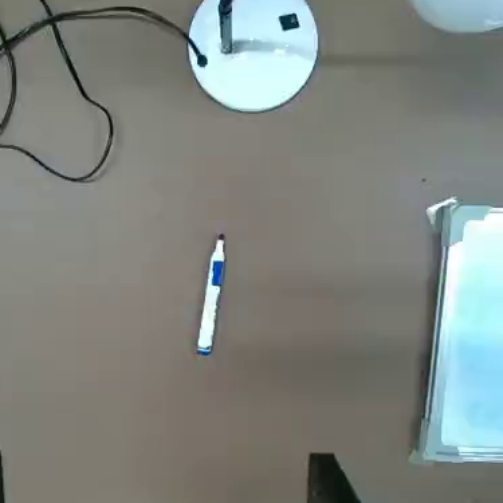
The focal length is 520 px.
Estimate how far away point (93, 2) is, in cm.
56.5
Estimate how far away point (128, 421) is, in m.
0.612
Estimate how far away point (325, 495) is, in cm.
11.7
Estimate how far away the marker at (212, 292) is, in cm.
59.3
